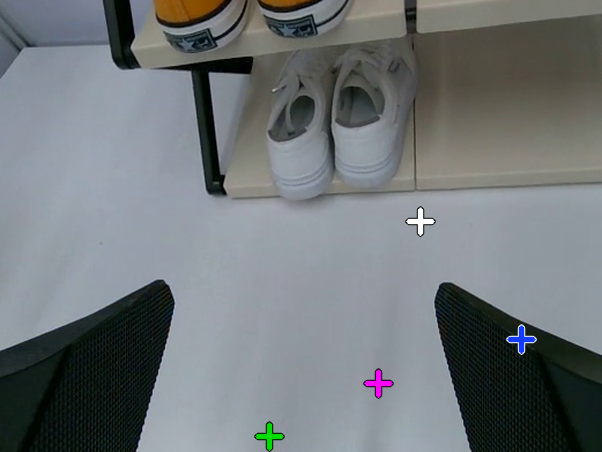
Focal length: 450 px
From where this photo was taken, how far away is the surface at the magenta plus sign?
0.420 m
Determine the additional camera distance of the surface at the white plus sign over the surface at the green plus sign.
0.070 m
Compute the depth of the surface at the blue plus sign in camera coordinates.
0.092 m
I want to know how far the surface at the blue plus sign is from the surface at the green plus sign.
0.379 m
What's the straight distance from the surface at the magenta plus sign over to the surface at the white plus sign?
0.177 m
